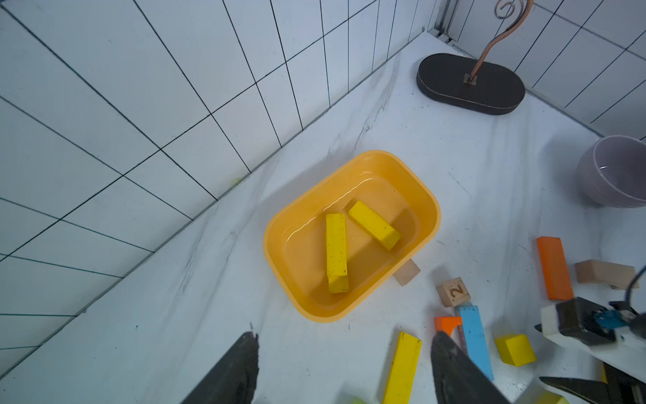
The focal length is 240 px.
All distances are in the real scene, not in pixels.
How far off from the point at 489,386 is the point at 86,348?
1.681 feet

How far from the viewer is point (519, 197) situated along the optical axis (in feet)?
1.31

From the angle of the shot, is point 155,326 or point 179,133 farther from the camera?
point 155,326

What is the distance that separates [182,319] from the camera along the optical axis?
36.8 centimetres

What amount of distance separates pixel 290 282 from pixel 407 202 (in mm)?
228

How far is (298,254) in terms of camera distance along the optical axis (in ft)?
1.27

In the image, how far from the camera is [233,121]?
0.39 meters

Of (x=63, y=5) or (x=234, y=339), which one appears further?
(x=234, y=339)

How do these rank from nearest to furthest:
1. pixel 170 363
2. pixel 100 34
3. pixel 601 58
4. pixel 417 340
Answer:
pixel 100 34, pixel 417 340, pixel 170 363, pixel 601 58

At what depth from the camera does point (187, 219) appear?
0.44m

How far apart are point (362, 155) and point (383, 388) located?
31.3 cm

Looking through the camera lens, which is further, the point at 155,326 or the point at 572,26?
the point at 572,26

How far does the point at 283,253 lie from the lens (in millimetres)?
384

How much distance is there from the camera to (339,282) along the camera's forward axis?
351 mm

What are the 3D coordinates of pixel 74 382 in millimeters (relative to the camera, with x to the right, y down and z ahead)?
(-342, 234, 349)

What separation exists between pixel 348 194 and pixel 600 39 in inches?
21.52

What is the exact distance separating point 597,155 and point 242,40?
0.58 meters

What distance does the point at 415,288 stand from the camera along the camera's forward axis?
35.7 centimetres

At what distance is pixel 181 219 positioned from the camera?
431mm

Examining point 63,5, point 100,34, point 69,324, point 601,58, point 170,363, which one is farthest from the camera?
point 601,58

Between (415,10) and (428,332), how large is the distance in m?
0.61

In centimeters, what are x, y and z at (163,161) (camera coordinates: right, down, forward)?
(-22.1, -5.2, 34.9)

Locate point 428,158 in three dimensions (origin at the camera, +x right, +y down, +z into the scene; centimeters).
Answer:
(20.1, -7.6, 44.0)
